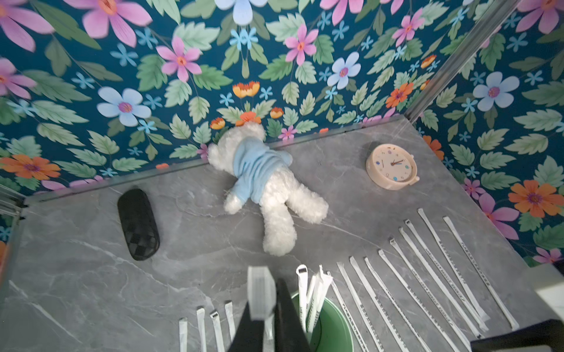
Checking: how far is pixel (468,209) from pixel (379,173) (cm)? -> Going straight from pixel (468,209) to pixel (379,173) covers 26.5 centimetres.
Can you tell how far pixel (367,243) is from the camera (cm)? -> The camera sees pixel (367,243) at a depth of 47.5 centimetres.
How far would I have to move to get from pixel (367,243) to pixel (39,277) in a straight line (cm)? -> Taking depth into account, pixel (367,243) and pixel (39,277) are 70.7 centimetres apart.
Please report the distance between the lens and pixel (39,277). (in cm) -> The z-distance from the camera to pixel (39,277) is 39.9 centimetres.
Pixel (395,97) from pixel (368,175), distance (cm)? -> The segment joining pixel (395,97) and pixel (368,175) has a length of 26.7 centimetres.
